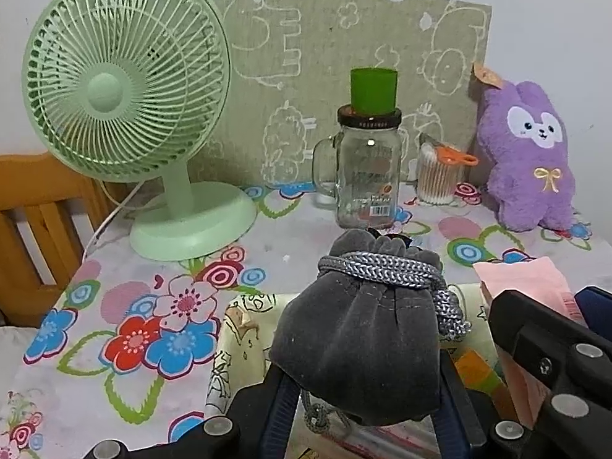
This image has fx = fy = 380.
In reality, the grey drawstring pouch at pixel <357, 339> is 4.4 cm wide.
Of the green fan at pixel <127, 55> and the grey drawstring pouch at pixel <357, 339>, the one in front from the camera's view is the grey drawstring pouch.
